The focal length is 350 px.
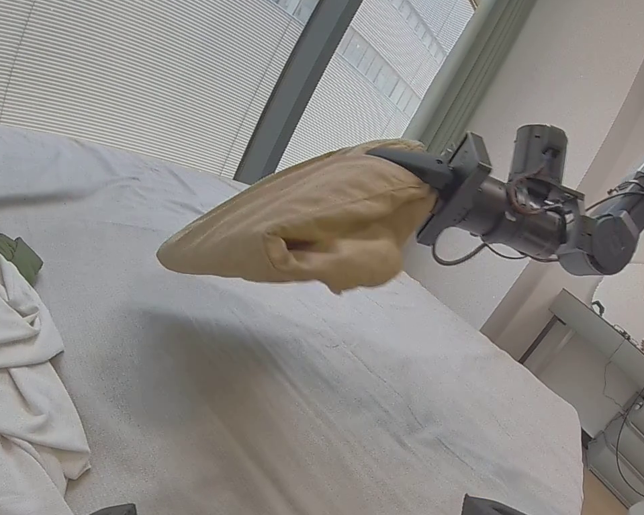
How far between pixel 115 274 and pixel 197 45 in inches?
44.85

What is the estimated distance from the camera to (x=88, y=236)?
42.1cm

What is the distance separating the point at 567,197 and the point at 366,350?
1.132ft

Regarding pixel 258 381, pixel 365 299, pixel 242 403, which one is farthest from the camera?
pixel 365 299

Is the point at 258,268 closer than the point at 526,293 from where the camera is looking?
Yes

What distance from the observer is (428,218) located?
32.1cm

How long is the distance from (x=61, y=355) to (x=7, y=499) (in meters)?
0.145

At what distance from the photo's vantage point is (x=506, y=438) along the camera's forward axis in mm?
504

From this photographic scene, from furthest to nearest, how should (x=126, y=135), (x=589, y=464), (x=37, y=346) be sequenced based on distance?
(x=589, y=464) > (x=126, y=135) > (x=37, y=346)

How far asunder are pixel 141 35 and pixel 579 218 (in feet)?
4.287

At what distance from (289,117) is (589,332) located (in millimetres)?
2087

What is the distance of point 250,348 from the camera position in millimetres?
386

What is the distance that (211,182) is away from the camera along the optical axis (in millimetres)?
1120

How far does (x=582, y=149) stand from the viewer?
5.619 feet

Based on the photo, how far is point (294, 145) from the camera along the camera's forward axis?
1567mm

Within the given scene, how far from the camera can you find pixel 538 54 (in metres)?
1.867

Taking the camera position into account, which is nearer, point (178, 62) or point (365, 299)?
point (365, 299)

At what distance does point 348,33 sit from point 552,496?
5.626 ft

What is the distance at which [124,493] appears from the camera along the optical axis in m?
0.164

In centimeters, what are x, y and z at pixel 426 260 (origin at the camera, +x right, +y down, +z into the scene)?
(64.4, 0.8, 212.6)

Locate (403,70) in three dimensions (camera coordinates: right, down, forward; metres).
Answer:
(0.425, -0.980, 1.746)

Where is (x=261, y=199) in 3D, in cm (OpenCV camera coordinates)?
(-4.5, -4.5, 26.4)
